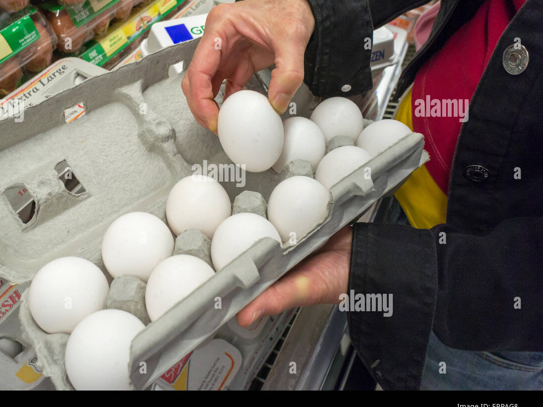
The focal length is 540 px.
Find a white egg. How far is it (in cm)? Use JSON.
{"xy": [250, 130], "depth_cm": 39.0}
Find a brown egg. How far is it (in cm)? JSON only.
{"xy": [40, 50], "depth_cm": 55.2}
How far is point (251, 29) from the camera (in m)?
0.409
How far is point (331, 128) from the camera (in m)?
0.453
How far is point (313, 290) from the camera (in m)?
0.364
